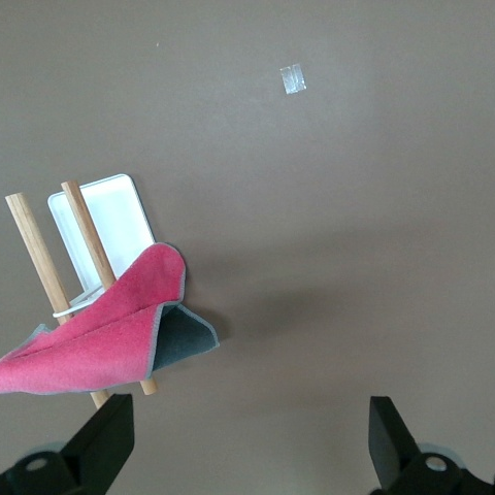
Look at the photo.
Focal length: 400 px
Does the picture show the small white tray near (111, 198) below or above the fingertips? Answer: Above.
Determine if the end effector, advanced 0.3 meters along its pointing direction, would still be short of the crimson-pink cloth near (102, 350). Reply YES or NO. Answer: NO.
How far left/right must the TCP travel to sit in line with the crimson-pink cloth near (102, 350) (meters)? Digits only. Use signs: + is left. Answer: +0.155
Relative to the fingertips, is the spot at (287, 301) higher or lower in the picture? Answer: Higher.
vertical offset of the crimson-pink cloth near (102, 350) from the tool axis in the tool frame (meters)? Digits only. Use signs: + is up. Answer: -0.048
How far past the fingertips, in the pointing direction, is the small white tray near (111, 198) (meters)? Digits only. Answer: 0.335
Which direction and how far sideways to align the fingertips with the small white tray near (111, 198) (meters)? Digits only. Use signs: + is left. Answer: +0.195
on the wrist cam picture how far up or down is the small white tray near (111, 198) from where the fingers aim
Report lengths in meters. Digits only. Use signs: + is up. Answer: +0.099
